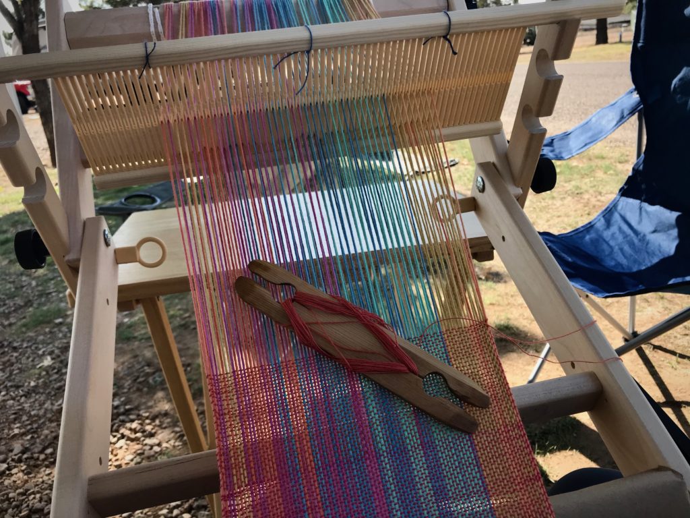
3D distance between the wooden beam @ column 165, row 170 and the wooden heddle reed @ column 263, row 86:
12.1 cm.
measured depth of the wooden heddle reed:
83.8 cm.
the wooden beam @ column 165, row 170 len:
38.6 cm.
